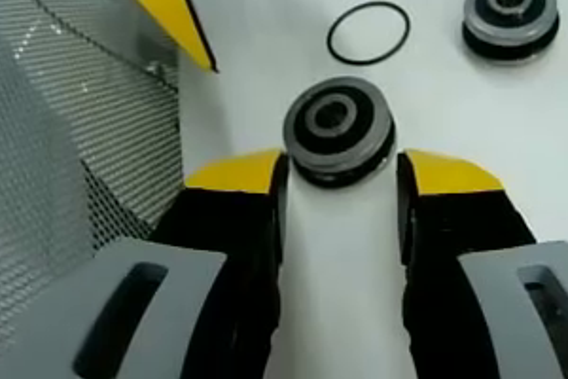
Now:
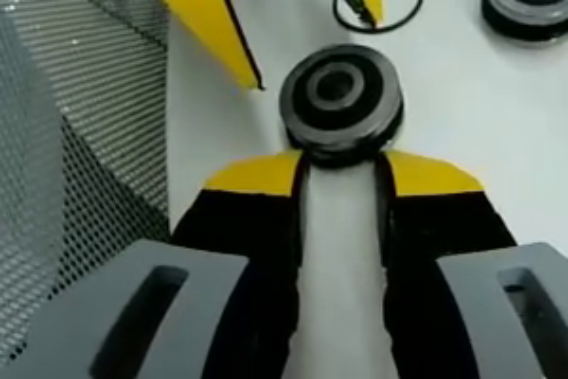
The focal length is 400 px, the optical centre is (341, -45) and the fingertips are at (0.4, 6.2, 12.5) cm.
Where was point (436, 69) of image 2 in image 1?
[423, 91]
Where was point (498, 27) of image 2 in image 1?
[479, 50]
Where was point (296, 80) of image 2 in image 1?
[296, 112]
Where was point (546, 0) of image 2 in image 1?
[521, 22]
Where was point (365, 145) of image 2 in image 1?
[362, 165]
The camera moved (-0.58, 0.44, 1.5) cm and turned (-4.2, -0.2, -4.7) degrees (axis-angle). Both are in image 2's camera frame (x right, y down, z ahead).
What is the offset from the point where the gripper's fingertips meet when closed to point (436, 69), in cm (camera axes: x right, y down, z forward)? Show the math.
In image 1: (423, 91)
Lens distortion: small
Without the rotation = (423, 91) rotated by (4.2, 0.2, 4.7) degrees = (413, 65)
Disparity in x = 413 - 436 = -23 px
Pixels from centre = 413 - 341 = 72 px
Depth = (focal length × move right - pixels from centre × move ahead) / disparity = (400 × (-0.58) - 72 × 1.5) / (-23) = (-232 - 108) / (-23) = -340 / (-23) = 14.8 cm
Right of the camera ≈ 3.7 cm
Down from the camera ≈ 4.4 cm
Offset = (right, down, depth) - fingertips = (3.7, 4.4, 14.8) - (0.4, 6.2, 12.5) = (3.3, -1.8, 2.3) cm
Is that point where the fingertips would close? no
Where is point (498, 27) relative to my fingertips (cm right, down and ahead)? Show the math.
In image 1: (479, 50)
Lens distortion: too large to triangulate
Depth ≈ 14.6 cm
Right of the camera ≈ 6.1 cm
Down from the camera ≈ 2.8 cm
Offset = (right, down, depth) - fingertips = (6.1, 2.8, 14.6) - (0.4, 6.2, 12.5) = (5.7, -3.4, 2.1) cm
Is that point where the fingertips would close? no
